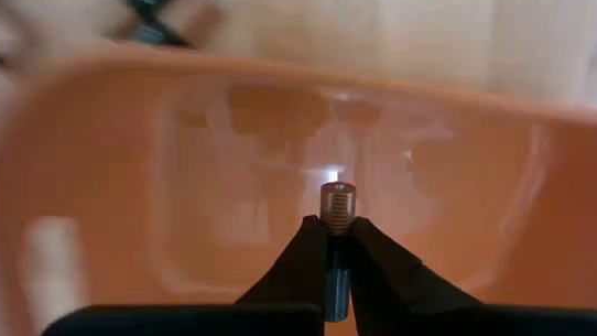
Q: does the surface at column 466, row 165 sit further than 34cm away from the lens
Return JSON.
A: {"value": false}
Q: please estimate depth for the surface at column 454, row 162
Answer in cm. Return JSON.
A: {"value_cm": 16.2}
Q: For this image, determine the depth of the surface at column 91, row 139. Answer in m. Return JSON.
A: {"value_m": 0.140}
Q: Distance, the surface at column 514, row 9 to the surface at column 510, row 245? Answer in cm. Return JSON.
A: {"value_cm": 11.2}
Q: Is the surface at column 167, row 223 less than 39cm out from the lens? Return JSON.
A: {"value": true}
